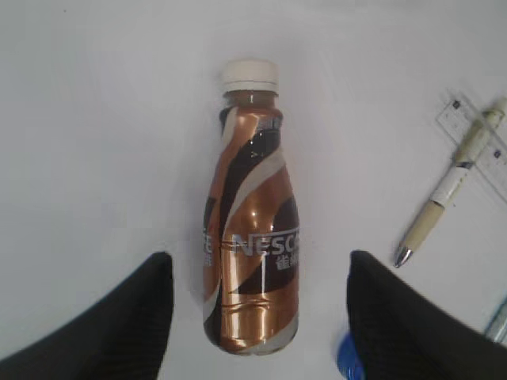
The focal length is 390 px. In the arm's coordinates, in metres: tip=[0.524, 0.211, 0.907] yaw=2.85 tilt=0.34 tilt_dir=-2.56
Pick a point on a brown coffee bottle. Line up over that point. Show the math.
Brown coffee bottle: at (253, 237)
Where the gripper would land: (220, 217)
Gap right in the image ≈ 0.016 m
Gap up in the image ≈ -0.010 m
Image right, in the arm's axes = (cos(yaw), sin(yaw)) = (cos(2.85), sin(2.85)) = (-0.958, 0.287)
Image up, in the arm's axes = (-sin(yaw), cos(yaw)) = (-0.287, -0.958)
Move = gap right * image right + gap up * image up = 0.016 * (-0.958, 0.287) + (-0.010) * (-0.287, -0.958) = (-0.012, 0.014) m
Goal = tip + move = (0.524, 0.211) + (-0.012, 0.014) = (0.512, 0.225) m
Distance to move = sqrt((-0.012)^2 + 0.014^2) = 0.018 m
Lined up already (within 0.02 m)? 0.018 < 0.02, so yes
